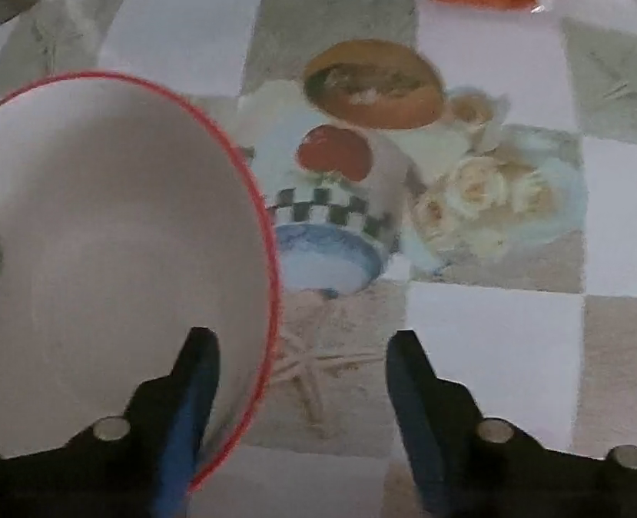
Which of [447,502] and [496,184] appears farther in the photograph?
[496,184]

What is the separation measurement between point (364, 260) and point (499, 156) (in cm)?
6.3

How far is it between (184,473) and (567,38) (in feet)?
0.69

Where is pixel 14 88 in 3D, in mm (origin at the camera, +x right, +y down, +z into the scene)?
(-141, -76, 175)

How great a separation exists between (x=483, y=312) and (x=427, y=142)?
0.06 metres

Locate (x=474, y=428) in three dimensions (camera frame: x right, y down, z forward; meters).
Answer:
(0.029, 0.032, 0.081)

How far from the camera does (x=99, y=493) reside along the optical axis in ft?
0.21

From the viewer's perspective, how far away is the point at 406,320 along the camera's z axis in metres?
0.15

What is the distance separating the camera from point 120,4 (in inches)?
7.05

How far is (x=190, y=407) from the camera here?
0.295 feet

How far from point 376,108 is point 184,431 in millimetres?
129

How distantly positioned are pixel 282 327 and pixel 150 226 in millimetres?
56

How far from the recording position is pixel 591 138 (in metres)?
0.16

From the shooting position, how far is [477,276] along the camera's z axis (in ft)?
0.51

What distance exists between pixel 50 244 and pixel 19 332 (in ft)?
0.11

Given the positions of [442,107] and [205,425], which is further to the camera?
[442,107]

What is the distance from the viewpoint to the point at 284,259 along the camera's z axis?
0.16 m

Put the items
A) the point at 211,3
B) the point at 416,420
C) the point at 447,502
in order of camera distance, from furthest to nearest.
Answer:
the point at 211,3 > the point at 416,420 > the point at 447,502

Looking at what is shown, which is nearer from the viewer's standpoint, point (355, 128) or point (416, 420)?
point (416, 420)

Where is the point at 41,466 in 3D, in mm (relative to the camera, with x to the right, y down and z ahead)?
(-48, 38, 67)

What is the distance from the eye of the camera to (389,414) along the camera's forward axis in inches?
5.92

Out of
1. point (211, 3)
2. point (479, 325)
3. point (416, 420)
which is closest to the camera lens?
point (416, 420)

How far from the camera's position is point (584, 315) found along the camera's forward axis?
0.15m
